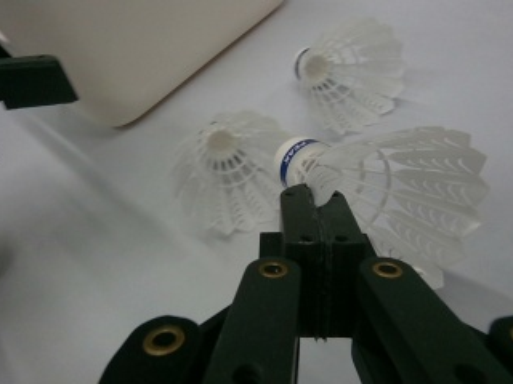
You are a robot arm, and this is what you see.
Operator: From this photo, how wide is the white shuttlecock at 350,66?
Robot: roughly 6.4 cm
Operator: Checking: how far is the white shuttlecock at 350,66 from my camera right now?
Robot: roughly 22.9 cm
